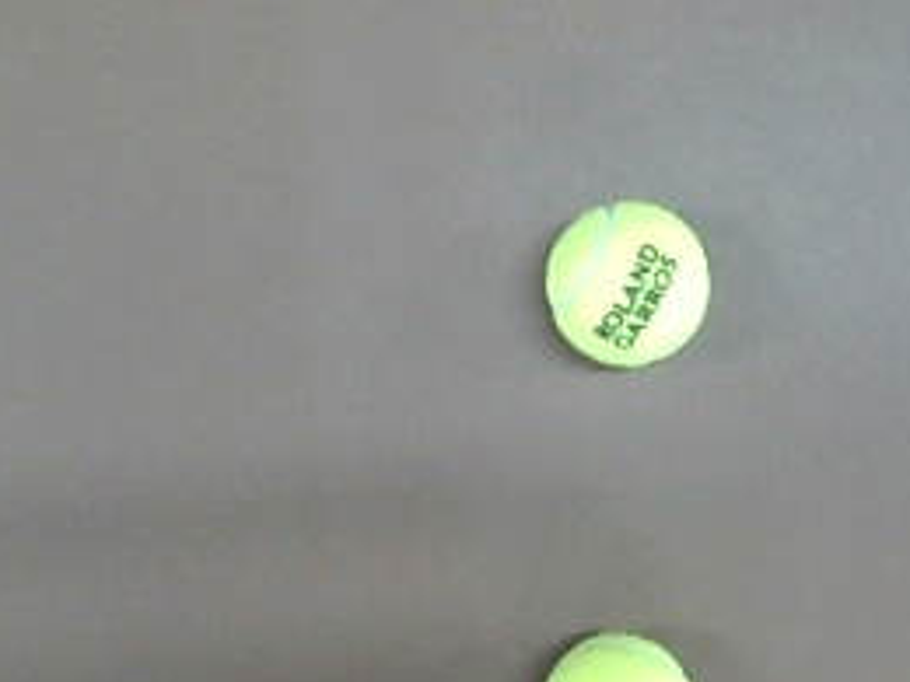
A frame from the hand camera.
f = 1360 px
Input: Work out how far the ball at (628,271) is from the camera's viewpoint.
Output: 54.3 centimetres
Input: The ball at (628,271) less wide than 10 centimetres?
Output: yes
